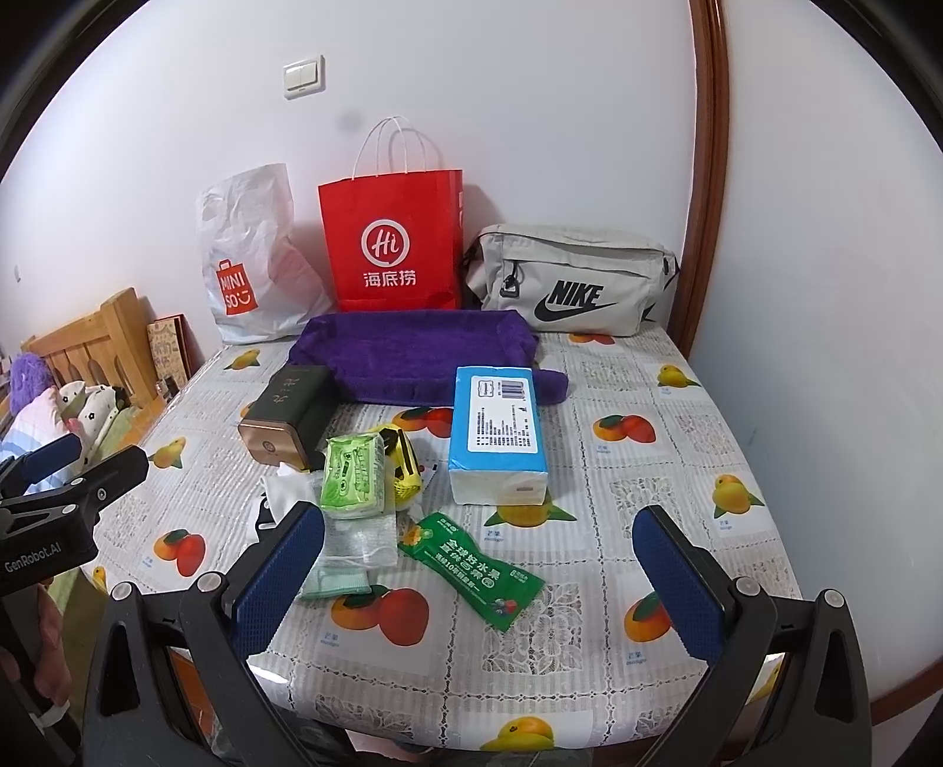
[request] Does the purple towel @ (384, 358) lie farther from the camera than the green snack packet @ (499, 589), or closer to it?
[reply] farther
[request] Suppose the purple towel @ (384, 358) doesn't move. Would the blue tissue pack have to travel farther from the camera or closer to the camera to reach it?
[reply] farther
[request] Given a 10 cm finger opening, is the blue tissue pack narrow enough?
[reply] yes
[request] Compared with the red paper bag @ (391, 227), is the blue tissue pack closer to the camera or farther from it?
[reply] closer
[request] Find the purple towel @ (384, 358) in the image. Is the grey Nike bag @ (567, 278) to the right or left of it?
[reply] right
[request] Toward the blue tissue pack: does the grey Nike bag @ (567, 278) go closer to the camera or farther from the camera?
[reply] closer
[request] Judging by the photo, is the grey Nike bag @ (567, 278) more to the left or more to the right than the red paper bag @ (391, 227)?
[reply] right
